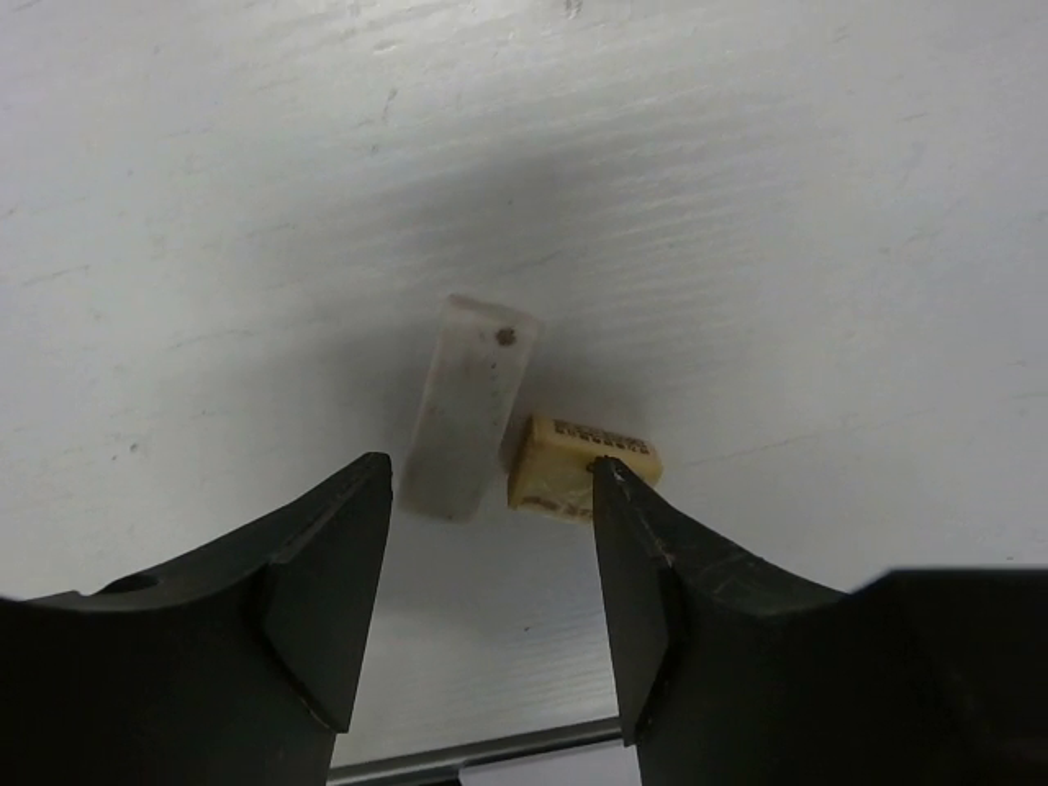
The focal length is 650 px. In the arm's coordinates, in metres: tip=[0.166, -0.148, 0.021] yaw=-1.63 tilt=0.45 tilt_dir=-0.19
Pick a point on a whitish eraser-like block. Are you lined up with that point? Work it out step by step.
Whitish eraser-like block: pixel (485, 343)
Where the gripper would land: (487, 453)
Offset right in the picture ≈ 0.000 m
Offset up in the picture ≈ 0.029 m
Picture right, in the arm's axes = (cos(yaw), sin(yaw)) = (cos(-1.63), sin(-1.63)) = (-0.059, -0.998)
Picture up, in the arm's axes = (-sin(yaw), cos(yaw)) = (0.998, -0.059)
Move = offset right * picture right + offset up * picture up = 0.000 * (-0.059, -0.998) + 0.029 * (0.998, -0.059) = (0.029, -0.002) m
Goal = tip + move = (0.166, -0.148) + (0.029, -0.002) = (0.195, -0.150) m
Distance to move = sqrt(0.029^2 + (-0.002)^2) = 0.029 m
Lined up (within 0.02 m)? 0.029 >= 0.02, so no
